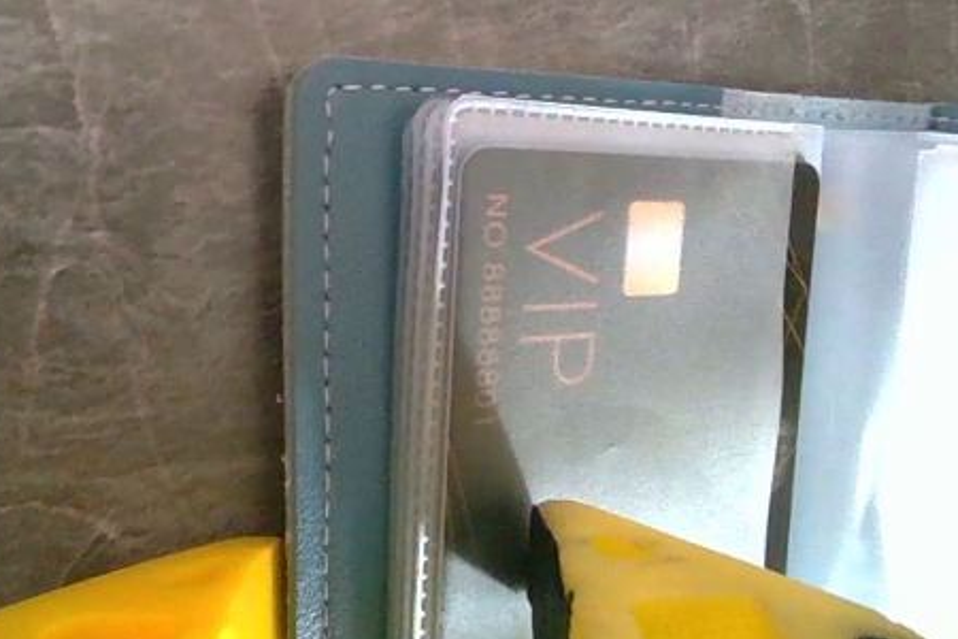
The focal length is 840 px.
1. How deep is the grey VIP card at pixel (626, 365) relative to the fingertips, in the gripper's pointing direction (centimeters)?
1.4 cm
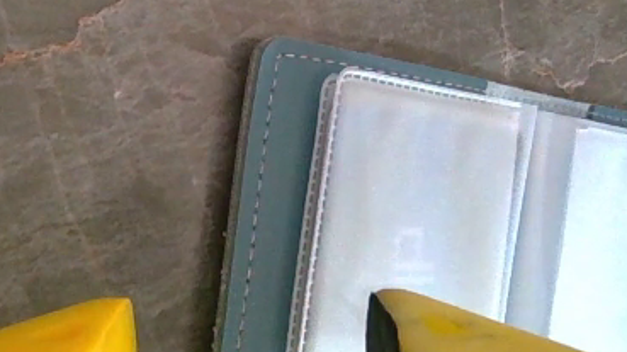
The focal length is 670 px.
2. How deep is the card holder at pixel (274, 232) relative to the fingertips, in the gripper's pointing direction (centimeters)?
2.4 cm
